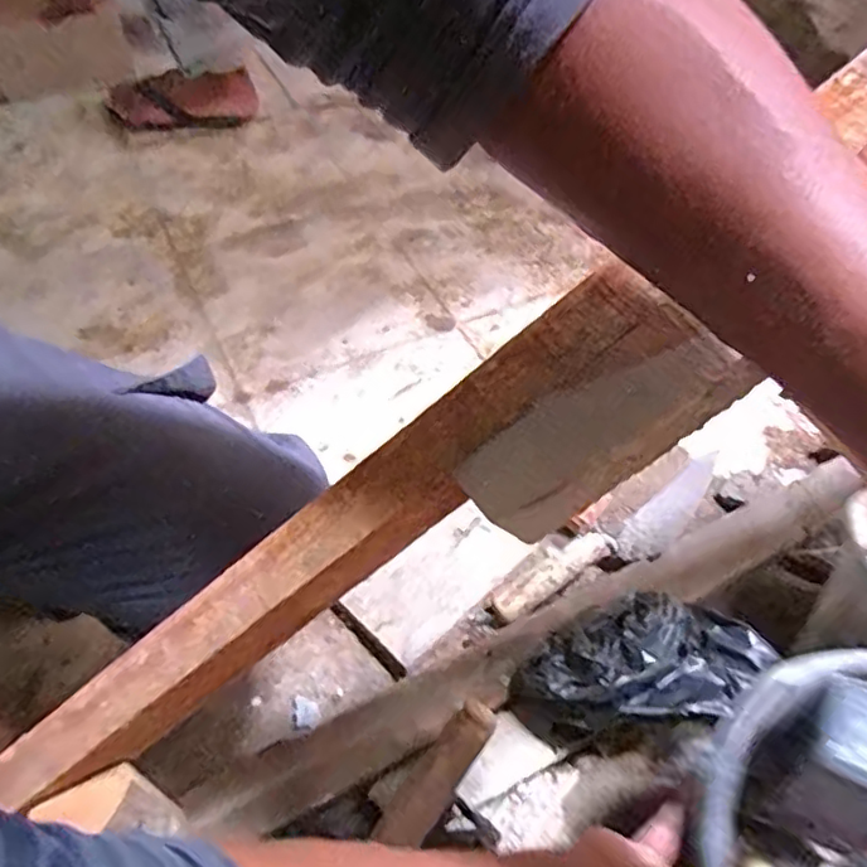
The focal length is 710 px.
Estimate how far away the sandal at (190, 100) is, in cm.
118.6
